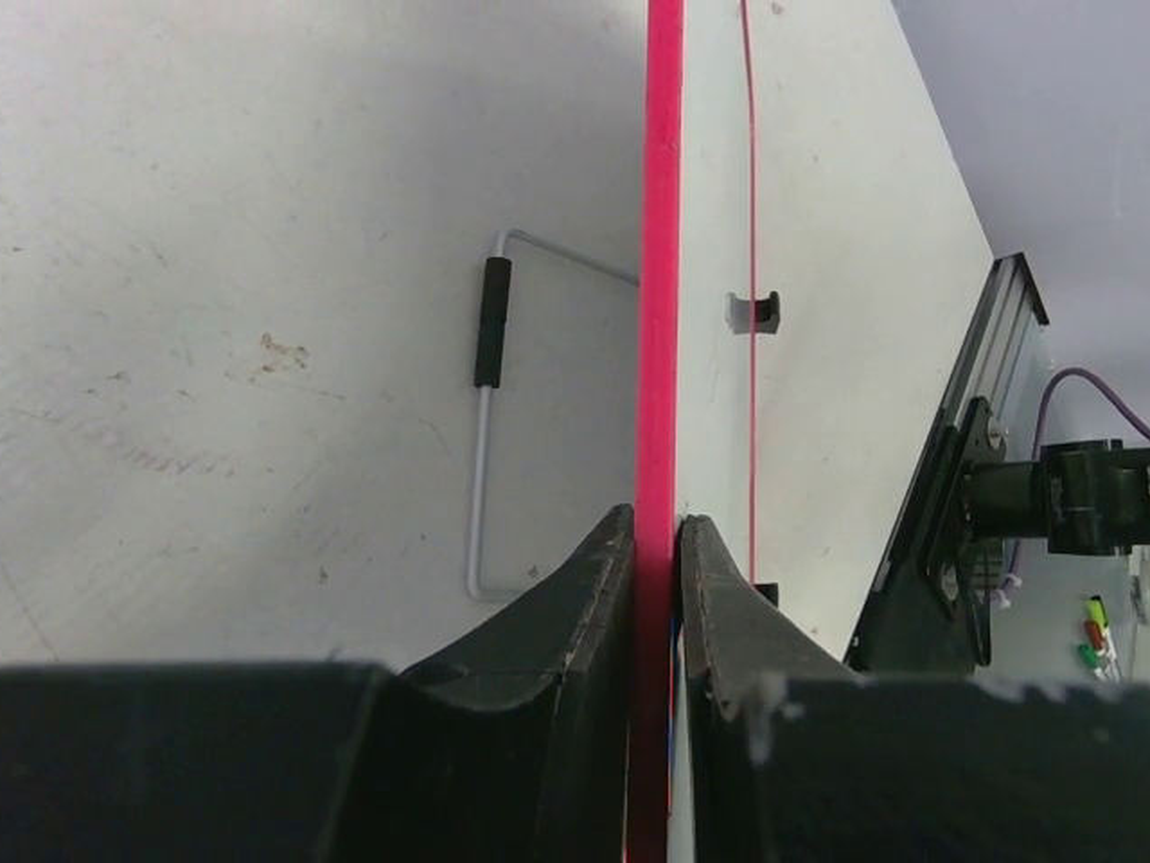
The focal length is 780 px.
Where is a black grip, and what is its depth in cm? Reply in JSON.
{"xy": [498, 265], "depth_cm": 32.0}
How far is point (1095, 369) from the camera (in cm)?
85.8
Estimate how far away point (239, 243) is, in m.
0.249
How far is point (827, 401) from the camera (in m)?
0.506
